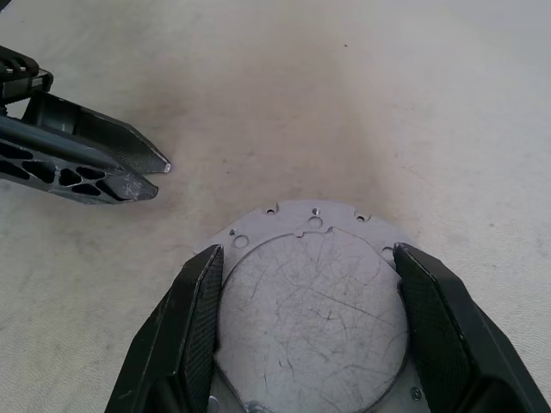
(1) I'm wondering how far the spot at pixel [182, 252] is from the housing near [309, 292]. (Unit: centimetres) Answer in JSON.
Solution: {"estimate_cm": 6.8}
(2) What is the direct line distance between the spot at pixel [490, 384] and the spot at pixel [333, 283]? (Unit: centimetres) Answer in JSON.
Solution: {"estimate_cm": 4.2}
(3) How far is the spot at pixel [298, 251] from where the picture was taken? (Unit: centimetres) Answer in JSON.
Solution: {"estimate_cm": 10.2}
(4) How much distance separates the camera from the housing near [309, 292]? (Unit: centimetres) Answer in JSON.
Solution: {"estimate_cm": 9.3}
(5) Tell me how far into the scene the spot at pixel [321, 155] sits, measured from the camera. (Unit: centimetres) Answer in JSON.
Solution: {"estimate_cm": 17.2}
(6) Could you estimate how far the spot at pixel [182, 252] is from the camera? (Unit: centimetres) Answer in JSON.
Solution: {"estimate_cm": 14.2}
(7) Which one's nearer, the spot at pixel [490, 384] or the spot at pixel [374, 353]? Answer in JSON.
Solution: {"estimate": "spot at pixel [490, 384]"}
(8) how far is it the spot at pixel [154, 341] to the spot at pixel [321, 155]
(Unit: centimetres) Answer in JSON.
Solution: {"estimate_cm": 12.7}
